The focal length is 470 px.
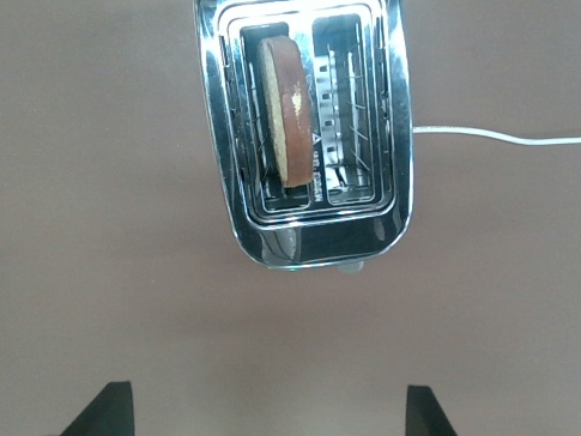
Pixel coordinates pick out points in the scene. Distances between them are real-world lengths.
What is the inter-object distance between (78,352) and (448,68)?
580 millimetres

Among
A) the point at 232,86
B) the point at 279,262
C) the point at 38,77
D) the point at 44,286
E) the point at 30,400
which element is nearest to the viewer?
the point at 232,86

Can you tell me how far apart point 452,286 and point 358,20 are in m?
0.375

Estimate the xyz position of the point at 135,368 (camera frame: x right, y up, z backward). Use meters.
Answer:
(-0.207, -0.201, -0.621)

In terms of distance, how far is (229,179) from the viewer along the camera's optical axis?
366mm

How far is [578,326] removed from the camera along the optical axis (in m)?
0.599

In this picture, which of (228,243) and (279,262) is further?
(228,243)

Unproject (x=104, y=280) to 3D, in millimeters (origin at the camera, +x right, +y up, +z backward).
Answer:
(-233, -79, -586)

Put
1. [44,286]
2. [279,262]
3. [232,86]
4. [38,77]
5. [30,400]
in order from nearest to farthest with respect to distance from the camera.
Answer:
[232,86] < [279,262] < [38,77] < [44,286] < [30,400]

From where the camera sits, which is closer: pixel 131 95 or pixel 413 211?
pixel 131 95

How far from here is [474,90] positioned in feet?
1.698

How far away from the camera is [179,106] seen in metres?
0.526

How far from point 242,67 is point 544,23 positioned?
36.2 centimetres

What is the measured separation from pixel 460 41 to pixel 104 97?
398mm

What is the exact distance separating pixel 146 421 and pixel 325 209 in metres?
0.461

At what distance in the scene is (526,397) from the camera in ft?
2.073

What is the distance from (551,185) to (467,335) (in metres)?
0.220

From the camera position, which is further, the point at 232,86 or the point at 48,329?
the point at 48,329

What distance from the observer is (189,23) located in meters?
0.502

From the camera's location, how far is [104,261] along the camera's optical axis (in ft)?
1.897

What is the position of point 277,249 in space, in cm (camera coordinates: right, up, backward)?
(-1.1, -2.6, -37.9)

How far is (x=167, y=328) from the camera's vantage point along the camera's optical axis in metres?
0.604

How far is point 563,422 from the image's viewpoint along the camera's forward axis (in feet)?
2.110
